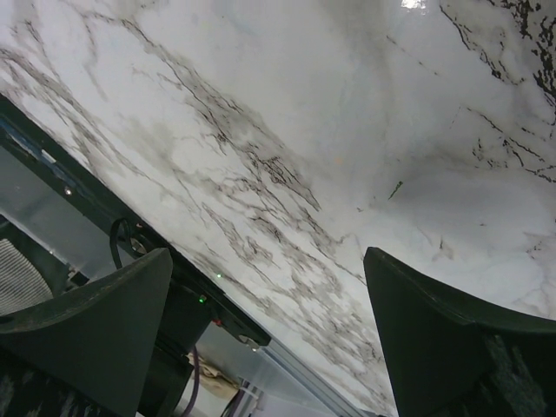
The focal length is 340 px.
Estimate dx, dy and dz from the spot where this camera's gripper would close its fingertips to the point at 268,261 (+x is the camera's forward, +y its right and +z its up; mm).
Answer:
(117, -3, -20)

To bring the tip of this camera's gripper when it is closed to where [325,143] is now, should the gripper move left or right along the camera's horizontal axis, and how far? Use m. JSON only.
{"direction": "right", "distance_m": 0.027}

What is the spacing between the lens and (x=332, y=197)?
0.178 meters

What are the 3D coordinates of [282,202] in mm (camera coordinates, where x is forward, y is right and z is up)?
(203, 1, 4)

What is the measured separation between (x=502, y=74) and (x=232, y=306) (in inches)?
13.63

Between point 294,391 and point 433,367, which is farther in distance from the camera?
point 294,391

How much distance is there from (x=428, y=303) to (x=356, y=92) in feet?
0.269

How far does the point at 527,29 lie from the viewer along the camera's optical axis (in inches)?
3.63

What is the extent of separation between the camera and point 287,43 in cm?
13.0

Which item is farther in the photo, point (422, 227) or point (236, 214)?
point (236, 214)

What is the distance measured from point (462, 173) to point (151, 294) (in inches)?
5.02

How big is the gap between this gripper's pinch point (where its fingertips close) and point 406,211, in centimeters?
6.9

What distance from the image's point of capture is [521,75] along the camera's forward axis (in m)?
0.100

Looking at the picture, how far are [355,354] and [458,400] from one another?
259 millimetres

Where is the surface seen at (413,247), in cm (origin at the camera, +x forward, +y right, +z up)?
(17.4, 6.8, -1.9)

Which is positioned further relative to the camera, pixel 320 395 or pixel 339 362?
pixel 320 395

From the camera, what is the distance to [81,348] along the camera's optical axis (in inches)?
3.26

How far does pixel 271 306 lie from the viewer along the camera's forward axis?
329mm

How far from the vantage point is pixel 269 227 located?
0.753 feet

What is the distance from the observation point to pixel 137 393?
4.49 inches

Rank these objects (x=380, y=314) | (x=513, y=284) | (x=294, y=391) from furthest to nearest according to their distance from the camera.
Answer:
(x=294, y=391)
(x=513, y=284)
(x=380, y=314)

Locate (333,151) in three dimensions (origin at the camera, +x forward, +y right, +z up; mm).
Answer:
(156, 24, 27)

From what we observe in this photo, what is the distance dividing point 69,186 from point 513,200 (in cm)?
39.8

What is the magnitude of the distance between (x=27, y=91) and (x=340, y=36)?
0.268 metres

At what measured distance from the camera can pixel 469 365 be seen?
0.222 ft

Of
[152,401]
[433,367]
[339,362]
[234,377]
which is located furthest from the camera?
[234,377]

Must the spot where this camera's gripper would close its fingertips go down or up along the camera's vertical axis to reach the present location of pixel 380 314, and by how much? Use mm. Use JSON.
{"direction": "down", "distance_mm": 20}
